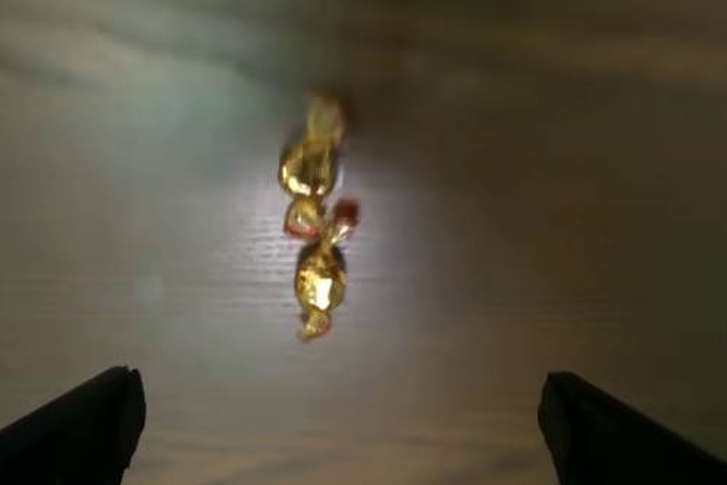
Prompt: left or right of the jaws: the gold candies at 313,235
Format: JSON
Response: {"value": "left"}

Prompt: how much further forward from the gripper tips to the gold candies at 313,235
I need it in cm. Format: JSON
Response: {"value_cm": 9}

